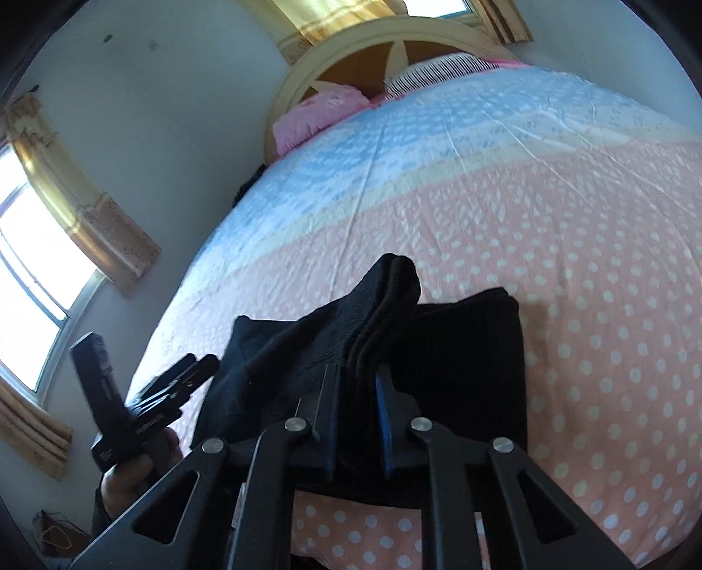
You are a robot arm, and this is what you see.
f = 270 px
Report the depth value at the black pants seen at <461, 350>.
about 15.8 centimetres

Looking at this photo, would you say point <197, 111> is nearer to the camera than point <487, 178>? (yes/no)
no

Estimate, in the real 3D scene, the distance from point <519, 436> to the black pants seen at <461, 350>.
about 6.6 centimetres

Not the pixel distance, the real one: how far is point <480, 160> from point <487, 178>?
about 6.6 centimetres

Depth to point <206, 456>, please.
about 5.9 centimetres

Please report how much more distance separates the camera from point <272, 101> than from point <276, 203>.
about 73.2 centimetres

